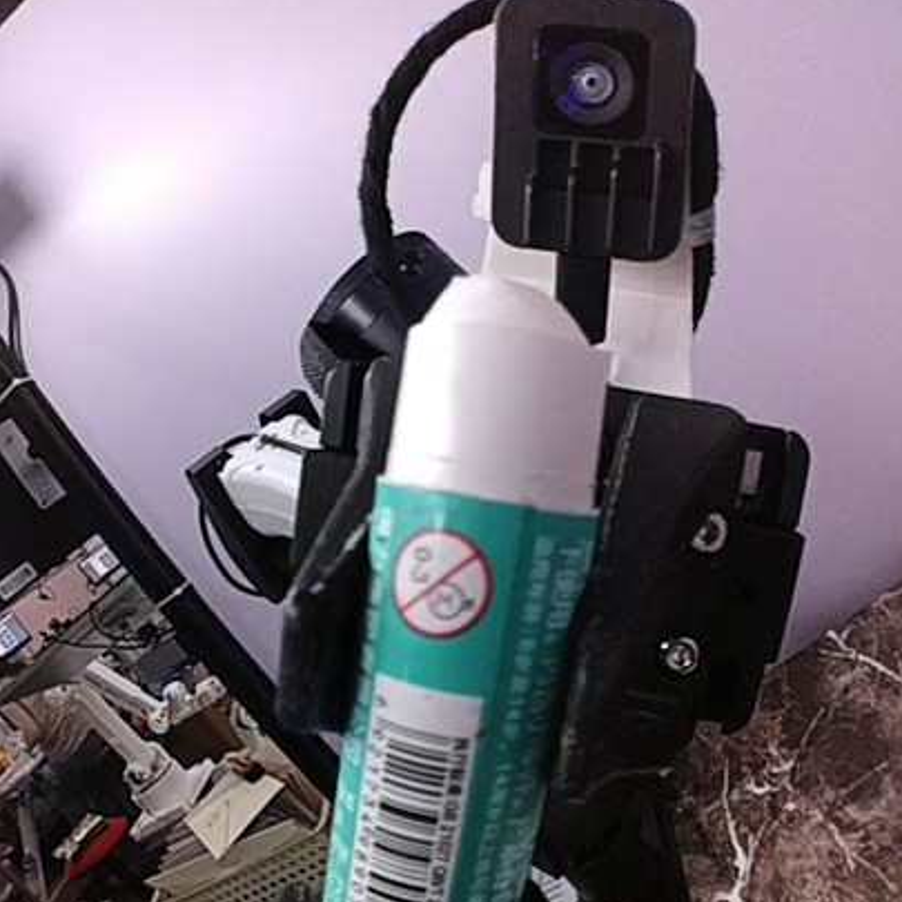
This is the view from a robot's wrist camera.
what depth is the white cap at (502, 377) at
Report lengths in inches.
2.8
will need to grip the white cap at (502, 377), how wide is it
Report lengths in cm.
2.0
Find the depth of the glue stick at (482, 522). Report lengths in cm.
7.1
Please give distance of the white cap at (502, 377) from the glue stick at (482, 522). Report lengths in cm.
1.4
